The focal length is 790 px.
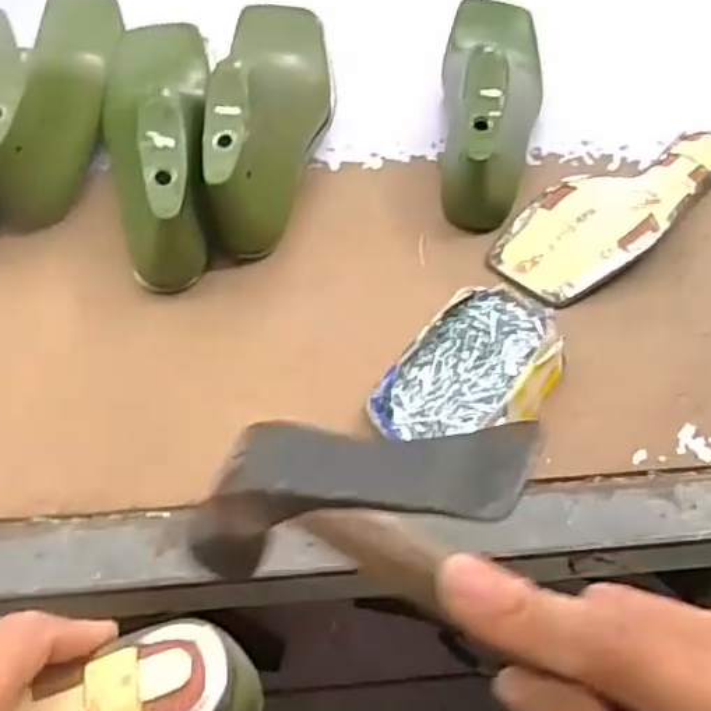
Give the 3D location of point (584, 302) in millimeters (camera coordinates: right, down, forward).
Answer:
(150, -35, 514)

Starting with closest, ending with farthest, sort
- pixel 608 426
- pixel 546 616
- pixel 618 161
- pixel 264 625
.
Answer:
pixel 546 616 < pixel 608 426 < pixel 618 161 < pixel 264 625

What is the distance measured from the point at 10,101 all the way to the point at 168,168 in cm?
13.4

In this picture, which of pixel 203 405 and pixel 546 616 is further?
pixel 203 405

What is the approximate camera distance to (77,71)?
572 mm

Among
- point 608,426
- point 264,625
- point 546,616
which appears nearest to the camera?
point 546,616

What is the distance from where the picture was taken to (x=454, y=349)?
482 mm

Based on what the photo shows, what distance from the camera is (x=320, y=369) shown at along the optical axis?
1.675ft

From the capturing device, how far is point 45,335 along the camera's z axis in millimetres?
516

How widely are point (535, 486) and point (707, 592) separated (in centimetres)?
41.2

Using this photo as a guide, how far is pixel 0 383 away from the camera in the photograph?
1.614ft

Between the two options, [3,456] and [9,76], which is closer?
[3,456]

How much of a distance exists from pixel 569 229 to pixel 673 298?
0.269 feet

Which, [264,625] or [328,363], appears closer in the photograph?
[328,363]

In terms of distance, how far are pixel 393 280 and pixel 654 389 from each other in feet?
0.59

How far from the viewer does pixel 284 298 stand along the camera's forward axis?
0.54 m

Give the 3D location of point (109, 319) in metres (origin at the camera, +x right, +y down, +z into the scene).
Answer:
(-0.166, -0.025, 0.530)

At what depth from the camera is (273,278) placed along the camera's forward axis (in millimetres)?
547

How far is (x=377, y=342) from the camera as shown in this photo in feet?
1.69

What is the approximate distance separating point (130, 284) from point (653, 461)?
1.170 ft

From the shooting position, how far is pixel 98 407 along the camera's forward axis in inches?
19.35

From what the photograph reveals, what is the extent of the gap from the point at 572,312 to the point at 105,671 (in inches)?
13.45

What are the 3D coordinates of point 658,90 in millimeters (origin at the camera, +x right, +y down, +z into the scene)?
(280, -246, 716)
